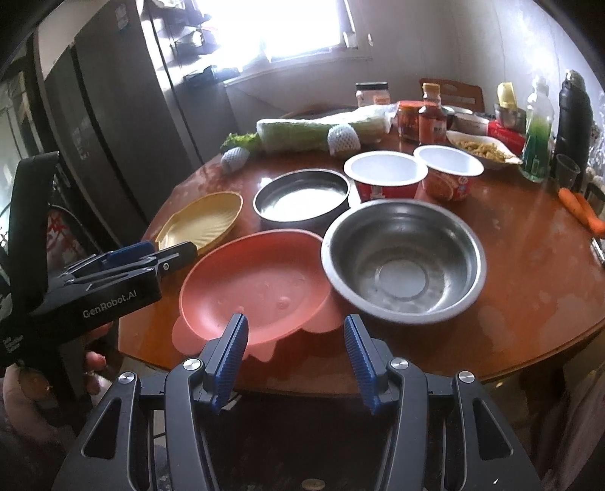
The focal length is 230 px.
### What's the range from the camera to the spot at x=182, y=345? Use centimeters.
Estimated at 17.3cm.

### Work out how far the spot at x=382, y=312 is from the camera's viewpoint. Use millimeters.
Maybe 143mm.

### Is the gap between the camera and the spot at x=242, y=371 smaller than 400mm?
Yep.

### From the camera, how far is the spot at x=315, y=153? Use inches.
Looks like 18.7in.

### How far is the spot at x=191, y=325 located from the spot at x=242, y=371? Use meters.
0.062m

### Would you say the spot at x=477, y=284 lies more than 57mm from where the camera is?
Yep.

